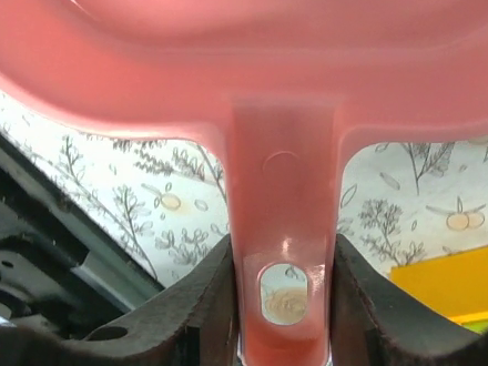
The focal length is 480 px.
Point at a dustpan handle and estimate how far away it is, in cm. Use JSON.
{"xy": [284, 169], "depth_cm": 11.0}
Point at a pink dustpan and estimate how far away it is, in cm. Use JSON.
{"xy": [291, 39], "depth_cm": 12.2}
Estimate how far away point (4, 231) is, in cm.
24.1
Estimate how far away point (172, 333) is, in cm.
7.3
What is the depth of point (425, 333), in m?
0.074
